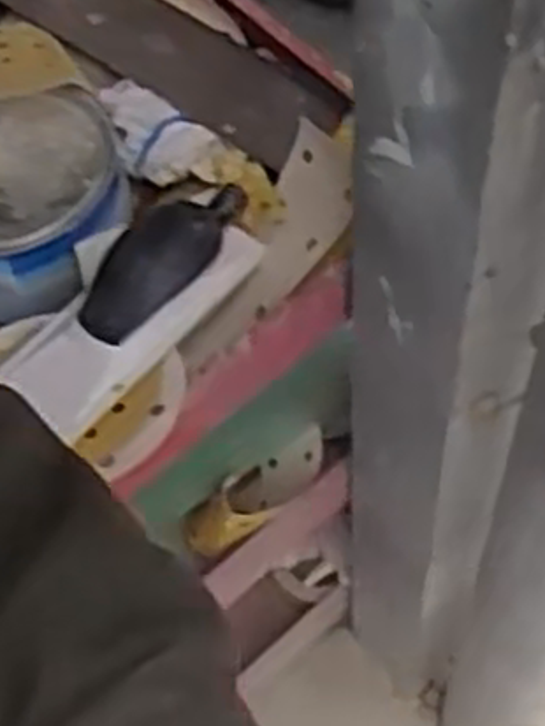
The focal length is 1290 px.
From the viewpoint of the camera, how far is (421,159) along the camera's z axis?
663 mm

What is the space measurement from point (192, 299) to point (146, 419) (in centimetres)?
8.2

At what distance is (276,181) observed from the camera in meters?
0.887

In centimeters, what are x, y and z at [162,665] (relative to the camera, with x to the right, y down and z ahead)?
(-3.0, 8.4, 35.6)

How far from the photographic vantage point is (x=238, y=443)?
3.780ft

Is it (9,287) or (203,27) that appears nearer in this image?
(9,287)

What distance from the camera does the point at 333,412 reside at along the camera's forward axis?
1.134 metres

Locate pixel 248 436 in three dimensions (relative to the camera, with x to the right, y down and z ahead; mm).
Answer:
(-21, 66, 1150)

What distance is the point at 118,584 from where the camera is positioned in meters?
0.389

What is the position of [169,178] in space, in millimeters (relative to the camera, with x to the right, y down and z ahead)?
(-71, -128, 907)

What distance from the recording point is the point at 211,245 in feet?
2.746

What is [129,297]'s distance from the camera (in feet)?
2.685

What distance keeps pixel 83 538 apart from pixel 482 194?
31.5cm

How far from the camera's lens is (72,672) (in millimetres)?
354

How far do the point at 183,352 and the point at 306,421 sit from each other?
0.975ft

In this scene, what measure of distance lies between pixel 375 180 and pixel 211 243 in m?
0.151

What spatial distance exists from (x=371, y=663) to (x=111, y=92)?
80.4 cm

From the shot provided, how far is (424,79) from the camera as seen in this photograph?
0.614 meters

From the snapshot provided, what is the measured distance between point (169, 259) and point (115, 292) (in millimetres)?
40
